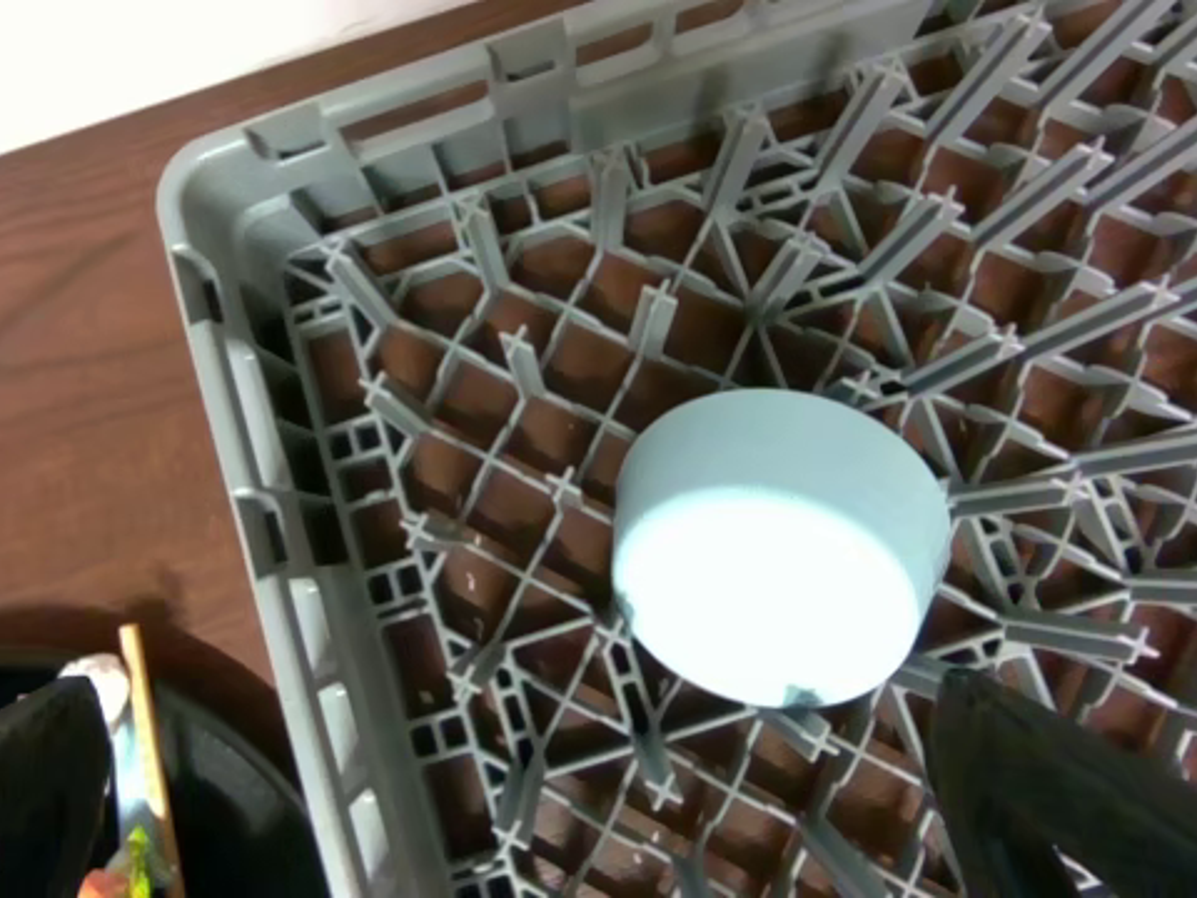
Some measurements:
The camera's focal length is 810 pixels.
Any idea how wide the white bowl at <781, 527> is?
Roughly 10.5 centimetres.

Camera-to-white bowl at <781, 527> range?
Roughly 24.6 centimetres.

